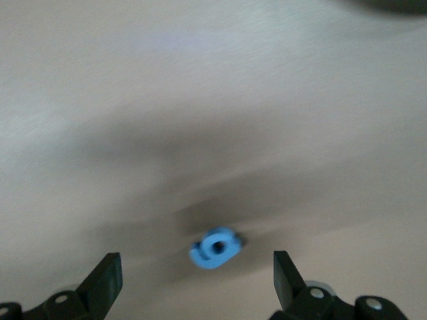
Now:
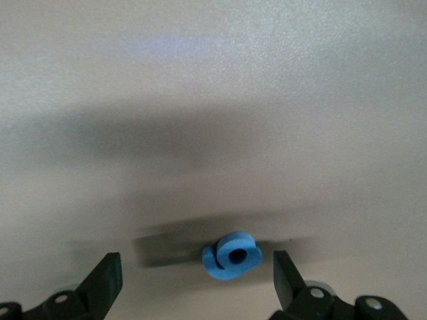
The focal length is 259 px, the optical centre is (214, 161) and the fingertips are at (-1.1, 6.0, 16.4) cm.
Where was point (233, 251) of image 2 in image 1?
[216, 243]
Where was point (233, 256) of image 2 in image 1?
[215, 247]
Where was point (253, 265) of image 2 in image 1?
[233, 253]
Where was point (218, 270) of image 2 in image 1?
[203, 261]
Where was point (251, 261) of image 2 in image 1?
[231, 250]
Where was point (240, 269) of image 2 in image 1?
[223, 258]
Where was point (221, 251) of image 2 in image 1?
[204, 244]
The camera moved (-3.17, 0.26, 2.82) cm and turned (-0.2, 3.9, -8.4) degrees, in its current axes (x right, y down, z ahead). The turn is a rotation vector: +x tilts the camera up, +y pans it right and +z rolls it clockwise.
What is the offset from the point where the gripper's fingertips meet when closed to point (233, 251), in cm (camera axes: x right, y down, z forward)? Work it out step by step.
Match in image 1: (216, 243)
Lens distortion: small
Without the rotation = (216, 243) rotated by (0.2, -3.9, 8.4) degrees = (186, 240)
Shift in x = 186 - 233 = -47 px
Pixels from centre = 186 - 214 = -28 px
Depth = (focal length · move right - pixels from centre · move ahead) / shift = (259 · (-3.17) - (-28) · 2.82) / (-47) = (-821.03 - (-78.96)) / (-47) = -742.07 / (-47) = 15.8 cm
Right of the camera = (x - centre x) · depth / focal length = (233 - 214) · 15.8 / 259 = 1.2 cm
Down from the camera = (y - centre y) · depth / focal length = (251 - 161) · 15.8 / 259 = 5.5 cm
Offset = (right, down, depth) - fingertips = (1.2, 5.5, 15.8) - (-1.1, 6.0, 16.4) = (2.3, -0.5, -0.6) cm
Between the fingers? maybe
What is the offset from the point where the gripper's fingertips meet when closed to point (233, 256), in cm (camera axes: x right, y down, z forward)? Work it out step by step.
Match in image 1: (215, 247)
Lens distortion: small
Without the rotation = (215, 247) rotated by (0.2, -3.9, 8.4) degrees = (185, 244)
Shift in x = 185 - 233 = -48 px
Pixels from centre = 185 - 214 = -29 px
Depth = (focal length · move right - pixels from centre · move ahead) / shift = (259 · (-3.17) - (-29) · 2.82) / (-48) = (-821.03 - (-81.78)) / (-48) = -739.25 / (-48) = 15.4 cm
Right of the camera = (x - centre x) · depth / focal length = (233 - 214) · 15.4 / 259 = 1.1 cm
Down from the camera = (y - centre y) · depth / focal length = (256 - 161) · 15.4 / 259 = 5.6 cm
Offset = (right, down, depth) - fingertips = (1.1, 5.6, 15.4) - (-1.1, 6.0, 16.4) = (2.2, -0.4, -1.0) cm
Between the fingers? maybe
